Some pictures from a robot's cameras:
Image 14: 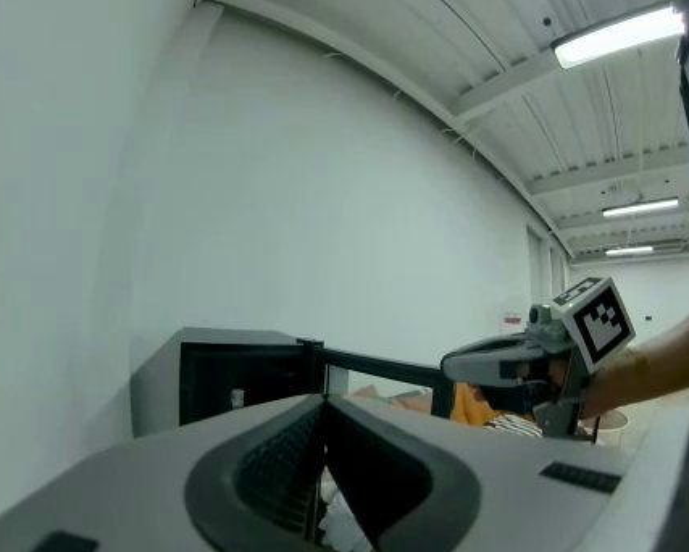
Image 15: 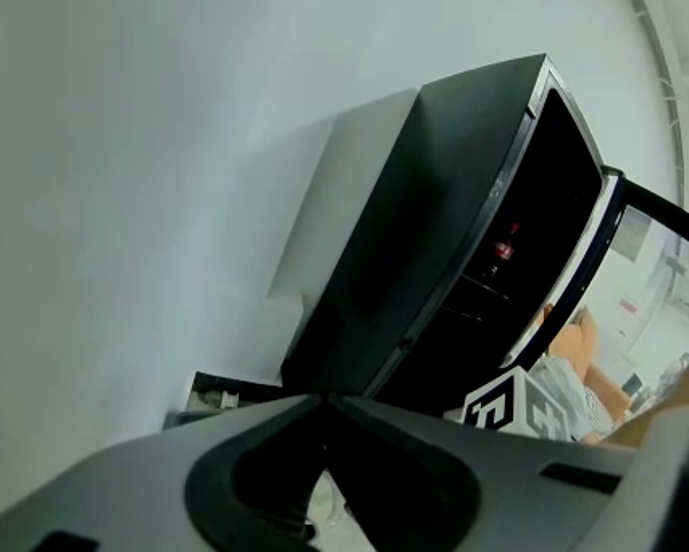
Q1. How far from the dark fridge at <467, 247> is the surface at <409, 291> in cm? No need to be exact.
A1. about 12 cm

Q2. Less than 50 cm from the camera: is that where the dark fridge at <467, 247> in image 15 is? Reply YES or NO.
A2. YES

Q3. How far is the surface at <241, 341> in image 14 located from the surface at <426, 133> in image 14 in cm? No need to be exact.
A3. about 205 cm

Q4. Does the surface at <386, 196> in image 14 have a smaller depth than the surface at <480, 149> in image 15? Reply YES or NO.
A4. NO

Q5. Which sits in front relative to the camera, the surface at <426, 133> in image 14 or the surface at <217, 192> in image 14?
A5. the surface at <217, 192> in image 14

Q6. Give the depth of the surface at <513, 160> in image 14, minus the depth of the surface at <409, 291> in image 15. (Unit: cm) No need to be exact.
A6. 204 cm

